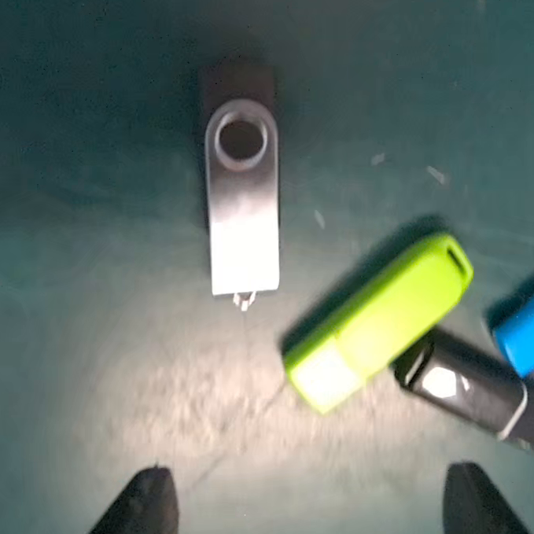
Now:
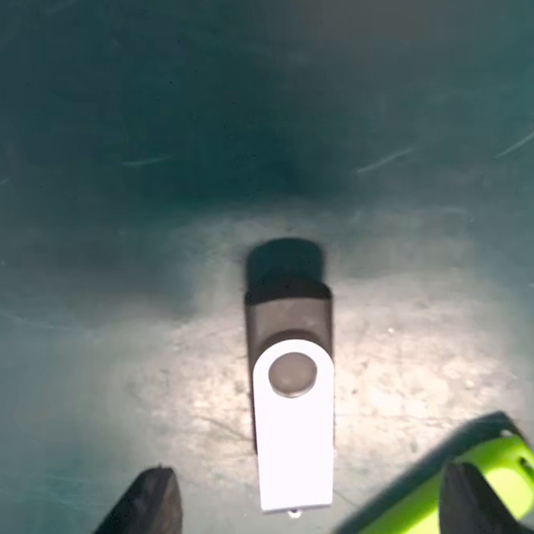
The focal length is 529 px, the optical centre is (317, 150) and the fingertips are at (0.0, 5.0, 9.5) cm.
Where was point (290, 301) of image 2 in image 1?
[236, 72]
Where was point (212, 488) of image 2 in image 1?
[167, 279]
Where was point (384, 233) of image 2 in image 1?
[319, 27]
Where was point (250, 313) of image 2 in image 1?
[199, 86]
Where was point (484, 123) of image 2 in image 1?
out of view
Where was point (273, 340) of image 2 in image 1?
[222, 104]
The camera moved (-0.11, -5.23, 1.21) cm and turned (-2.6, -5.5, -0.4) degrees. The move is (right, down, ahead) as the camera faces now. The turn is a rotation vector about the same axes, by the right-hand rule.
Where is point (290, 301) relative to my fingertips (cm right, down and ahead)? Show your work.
In image 1: (236, 72)
Lens distortion: small
With the camera's turn undone = (236, 72) rotated by (2.6, 5.5, 0.4) degrees = (288, 48)
Shift in y = 48 − 301 = -253 px
Pixels from centre = 48 − 150 = -102 px
Depth = (focal length × move down − pixels from centre × move ahead) / shift = (529 × (-5.23) − (-102) × 1.21) / (-253) = (-2766.67 − (-123.42)) / (-253) = -2643.25 / (-253) = 10.4 cm
Right of the camera ≈ -0.5 cm
Down from the camera ≈ 2.8 cm
From the fingertips = (right, down, depth) − fingertips = (-0.5, 2.8, 10.4) − (0.0, 5.0, 9.5) = (-0.5, -2.2, 0.9) cm
Between the fingers? no
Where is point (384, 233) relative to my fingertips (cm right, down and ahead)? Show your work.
In image 1: (319, 27)
Lens distortion: small
With the camera's turn undone = (319, 27) rotated by (2.6, 5.5, 0.4) degrees = (371, 1)
Shift in y = 1 − 233 = -232 px
Pixels from centre = 1 − 150 = -149 px
Depth = (focal length × move down − pixels from centre × move ahead) / shift = (529 × (-5.23) − (-149) × 1.21) / (-232) = (-2766.67 − (-180.29)) / (-232) = -2586.38 / (-232) = 11.1 cm
Right of the camera ≈ 1.4 cm
Down from the camera ≈ 1.6 cm
From the fingertips = (right, down, depth) − fingertips = (1.4, 1.6, 11.1) − (0.0, 5.0, 9.5) = (1.4, -3.4, 1.6) cm
Between the fingers? no
